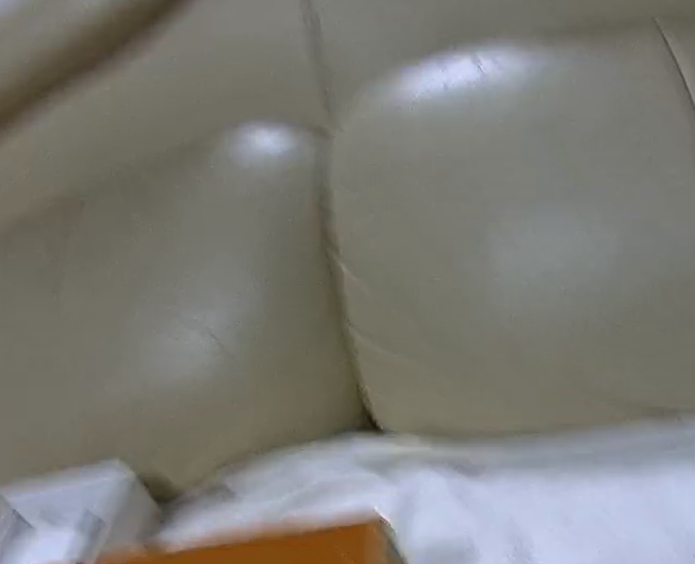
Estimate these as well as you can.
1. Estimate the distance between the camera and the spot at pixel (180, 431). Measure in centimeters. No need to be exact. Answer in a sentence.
The depth is 43 cm.
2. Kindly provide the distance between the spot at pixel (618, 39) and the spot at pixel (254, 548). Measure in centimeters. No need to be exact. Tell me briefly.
Straight line: 37 cm.
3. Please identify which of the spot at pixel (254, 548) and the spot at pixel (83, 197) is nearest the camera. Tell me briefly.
Closer: the spot at pixel (254, 548)
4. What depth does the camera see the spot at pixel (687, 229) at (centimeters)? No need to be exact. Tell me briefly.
Estimated at 33 cm.
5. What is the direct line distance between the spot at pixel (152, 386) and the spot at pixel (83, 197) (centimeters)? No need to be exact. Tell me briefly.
22 cm
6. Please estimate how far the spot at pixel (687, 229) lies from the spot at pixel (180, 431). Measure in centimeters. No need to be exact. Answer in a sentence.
The distance is about 34 cm.
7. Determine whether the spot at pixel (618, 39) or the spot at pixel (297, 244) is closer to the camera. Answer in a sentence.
The spot at pixel (618, 39) sits closer.
